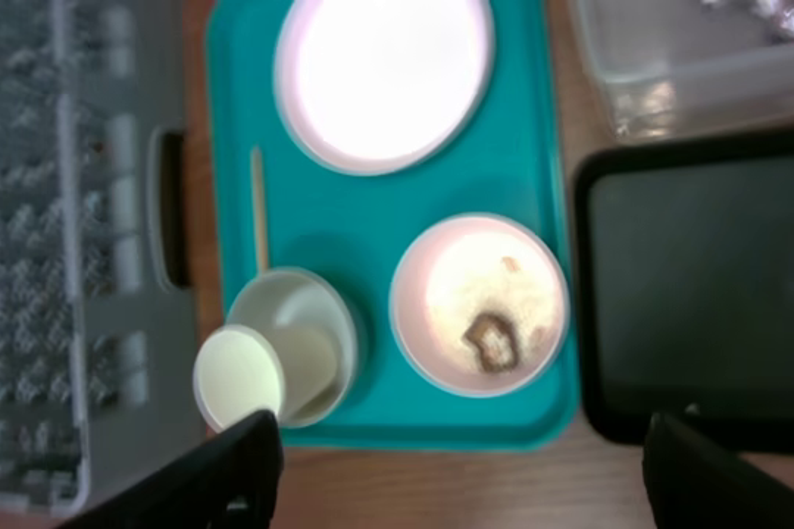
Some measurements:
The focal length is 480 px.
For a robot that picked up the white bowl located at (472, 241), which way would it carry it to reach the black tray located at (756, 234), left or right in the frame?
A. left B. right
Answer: B
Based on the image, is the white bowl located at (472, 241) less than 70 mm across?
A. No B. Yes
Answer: A
